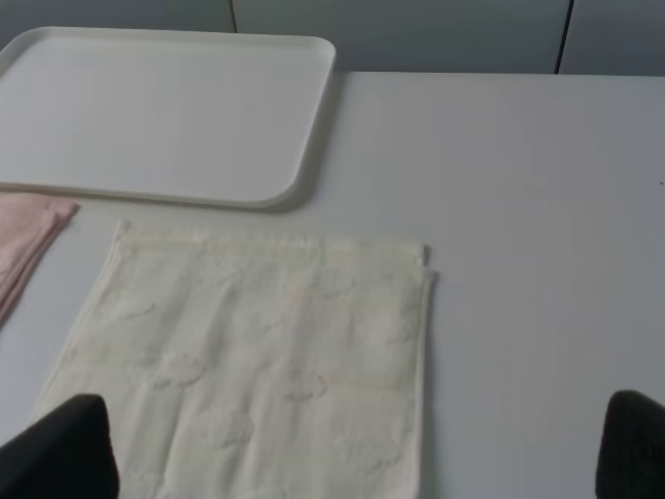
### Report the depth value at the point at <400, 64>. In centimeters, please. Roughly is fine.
70 cm

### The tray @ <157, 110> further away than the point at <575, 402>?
yes

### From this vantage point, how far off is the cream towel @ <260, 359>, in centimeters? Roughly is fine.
41 cm

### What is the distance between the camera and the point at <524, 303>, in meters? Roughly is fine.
0.42 m

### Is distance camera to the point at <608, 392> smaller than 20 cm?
no

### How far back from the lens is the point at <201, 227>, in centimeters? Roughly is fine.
50 cm

